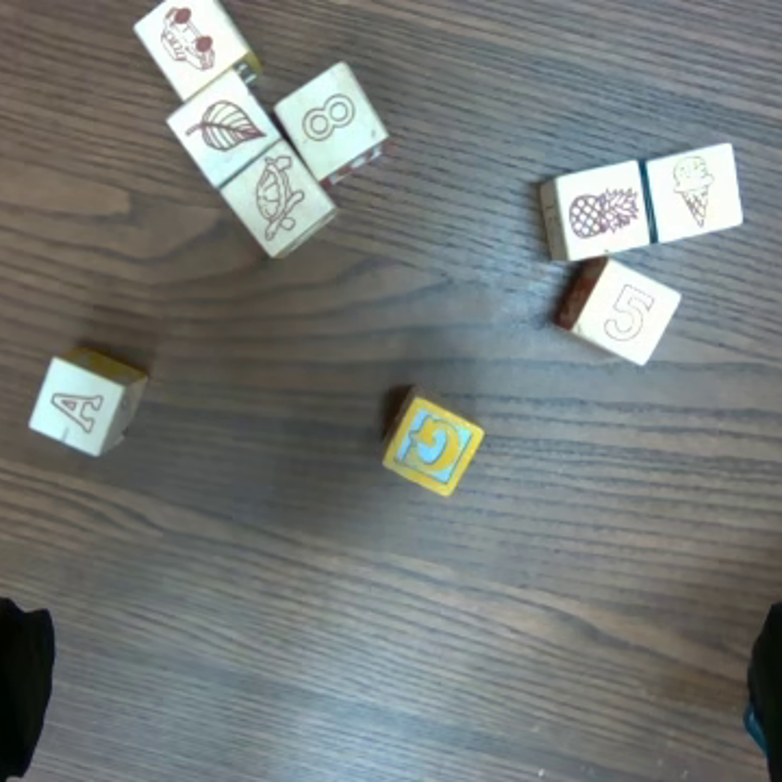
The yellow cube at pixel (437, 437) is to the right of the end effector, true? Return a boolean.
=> true
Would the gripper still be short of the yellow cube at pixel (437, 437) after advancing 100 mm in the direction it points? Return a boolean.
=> true
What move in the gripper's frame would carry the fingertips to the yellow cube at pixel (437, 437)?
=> right: 24 mm / down: 59 mm / forward: 160 mm
